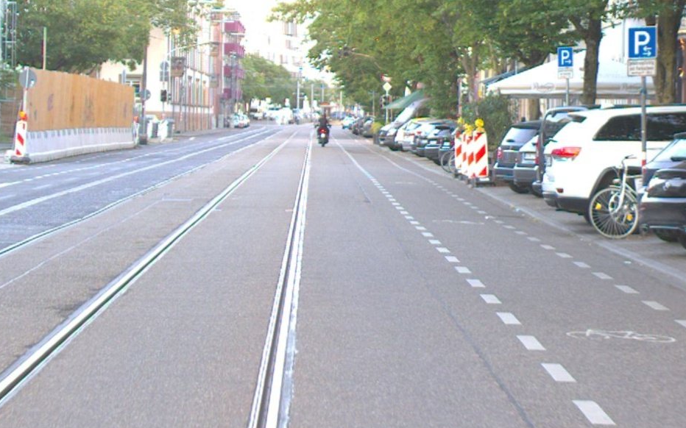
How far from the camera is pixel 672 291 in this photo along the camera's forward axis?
23.2m

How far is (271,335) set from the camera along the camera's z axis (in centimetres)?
1728

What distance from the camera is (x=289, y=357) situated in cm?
1591

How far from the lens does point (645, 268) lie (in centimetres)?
2701

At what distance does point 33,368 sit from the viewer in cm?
1499

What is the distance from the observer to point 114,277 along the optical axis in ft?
74.7

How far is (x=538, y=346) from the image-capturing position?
56.4 ft

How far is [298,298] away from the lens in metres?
20.5

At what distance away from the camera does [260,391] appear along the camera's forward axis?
13.9m
